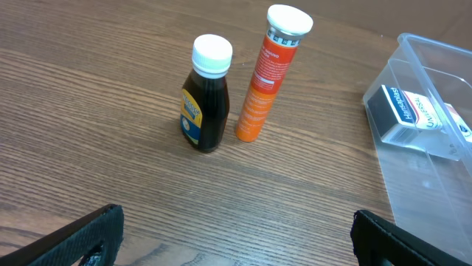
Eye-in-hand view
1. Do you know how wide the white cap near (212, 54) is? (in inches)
around 1.1 in
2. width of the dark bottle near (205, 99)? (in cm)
around 4.0 cm
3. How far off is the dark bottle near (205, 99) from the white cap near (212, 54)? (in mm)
around 40 mm
